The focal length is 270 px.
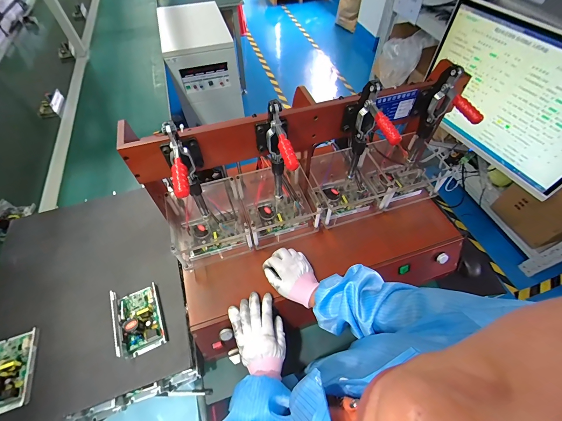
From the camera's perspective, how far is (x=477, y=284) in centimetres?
72.1

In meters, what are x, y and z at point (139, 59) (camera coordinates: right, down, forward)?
(-0.723, -0.770, 1.357)

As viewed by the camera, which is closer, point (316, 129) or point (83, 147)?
point (316, 129)

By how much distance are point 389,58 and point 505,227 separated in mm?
1152

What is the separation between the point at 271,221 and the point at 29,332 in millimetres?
534

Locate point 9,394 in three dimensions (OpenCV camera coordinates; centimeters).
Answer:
(-47.2, 32.2, 46.3)

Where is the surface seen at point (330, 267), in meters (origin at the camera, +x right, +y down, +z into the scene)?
(0.109, 0.125, 0.585)

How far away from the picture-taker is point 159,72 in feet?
4.253

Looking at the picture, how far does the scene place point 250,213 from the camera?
1.995 ft

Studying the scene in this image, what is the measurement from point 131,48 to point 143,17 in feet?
1.111

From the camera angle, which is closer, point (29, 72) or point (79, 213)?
point (79, 213)

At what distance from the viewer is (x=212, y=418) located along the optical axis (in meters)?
0.591

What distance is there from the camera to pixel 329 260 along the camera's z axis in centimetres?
59.8

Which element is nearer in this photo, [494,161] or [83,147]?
[494,161]

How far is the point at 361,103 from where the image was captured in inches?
17.14

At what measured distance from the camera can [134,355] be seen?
1.692 ft

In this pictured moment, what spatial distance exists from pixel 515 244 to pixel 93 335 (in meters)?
1.917

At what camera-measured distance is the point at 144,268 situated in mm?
614

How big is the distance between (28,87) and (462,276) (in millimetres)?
2333

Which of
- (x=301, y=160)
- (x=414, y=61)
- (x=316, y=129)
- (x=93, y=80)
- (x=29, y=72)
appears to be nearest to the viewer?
(x=316, y=129)

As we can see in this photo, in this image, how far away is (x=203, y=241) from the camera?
0.592 meters

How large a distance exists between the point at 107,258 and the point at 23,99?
58.31 inches

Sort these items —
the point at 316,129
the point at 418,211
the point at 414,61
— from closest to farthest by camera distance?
1. the point at 316,129
2. the point at 418,211
3. the point at 414,61
